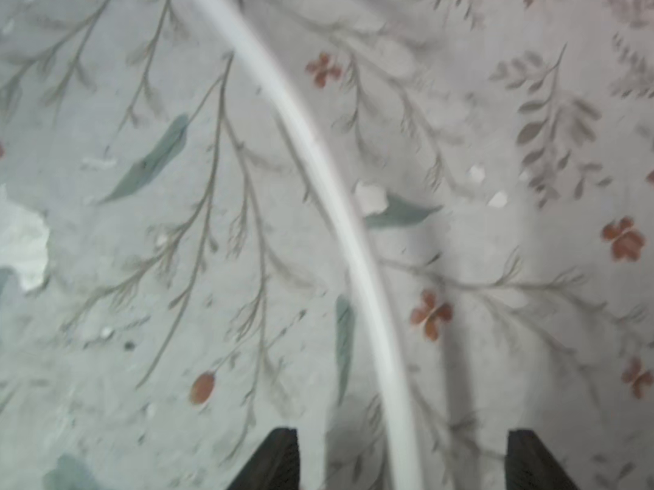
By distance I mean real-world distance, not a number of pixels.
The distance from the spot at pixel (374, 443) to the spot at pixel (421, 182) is 8 centimetres.
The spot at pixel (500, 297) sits 13 centimetres from the camera.
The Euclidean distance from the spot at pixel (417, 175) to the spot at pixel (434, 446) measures 8 centimetres.
